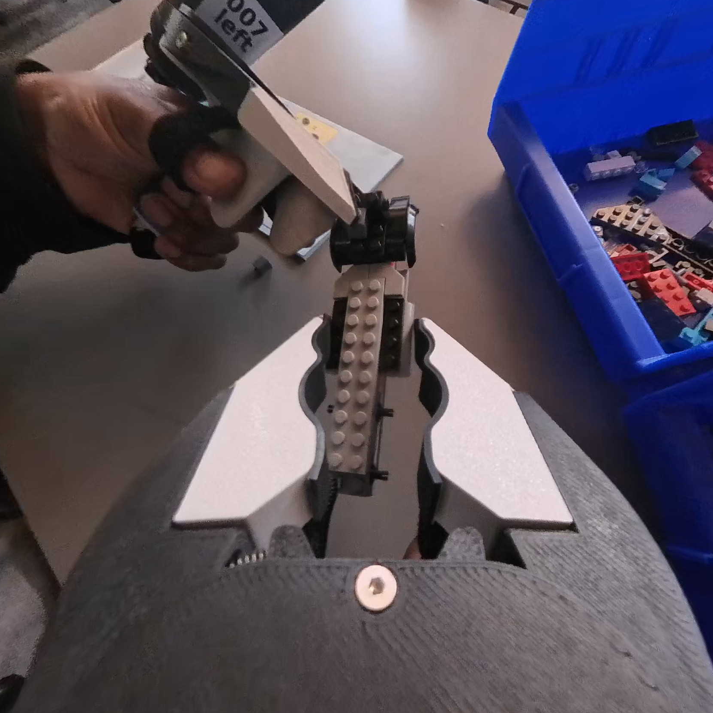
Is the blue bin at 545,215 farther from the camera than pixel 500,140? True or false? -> False.
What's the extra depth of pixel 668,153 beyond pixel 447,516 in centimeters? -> Just about 17.1 cm.
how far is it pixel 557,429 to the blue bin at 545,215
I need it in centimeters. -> It's about 16.9 cm.
